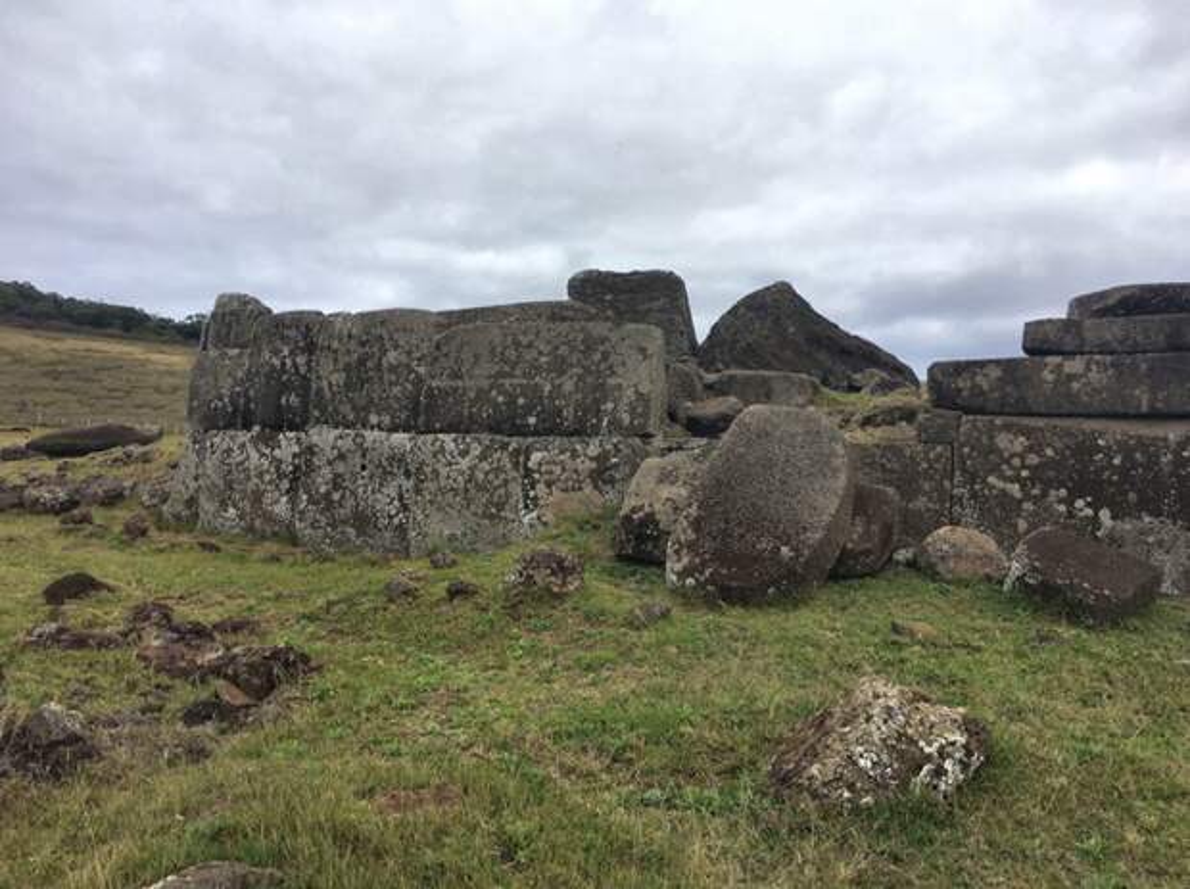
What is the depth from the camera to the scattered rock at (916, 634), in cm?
614.1
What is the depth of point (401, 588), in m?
7.621
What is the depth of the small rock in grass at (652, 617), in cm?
653.1
